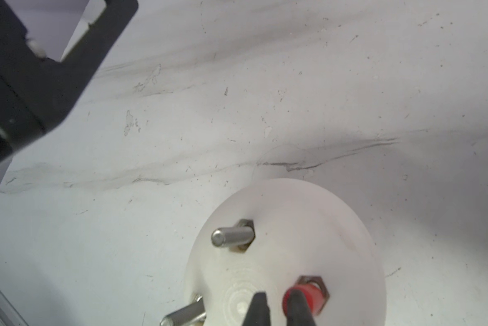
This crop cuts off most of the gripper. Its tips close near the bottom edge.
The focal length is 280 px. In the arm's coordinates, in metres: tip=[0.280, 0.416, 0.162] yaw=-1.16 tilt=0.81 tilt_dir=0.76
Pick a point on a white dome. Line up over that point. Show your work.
White dome: pixel (311, 230)
Going straight down, the gripper lands at: (335, 267)
Offset right in the image ~ 0.005 m (as if seen from straight overhead; perspective puts the point's pixel left of the landing spot)
Offset up in the image ~ 0.023 m
Image right, in the arm's axes = (cos(yaw), sin(yaw)) = (cos(-1.16), sin(-1.16)) = (0.399, -0.917)
Image up, in the arm's axes = (-sin(yaw), cos(yaw)) = (0.917, 0.399)
Move = offset right * image right + offset up * image up = 0.005 * (0.399, -0.917) + 0.023 * (0.917, 0.399) = (0.023, 0.005) m
Target = tip + move = (0.280, 0.416) + (0.023, 0.005) = (0.303, 0.421) m
Distance to move = sqrt(0.023**2 + 0.005**2) = 0.024 m
Lined up to begin with (within 0.02 m)? 0.024 >= 0.02, so no
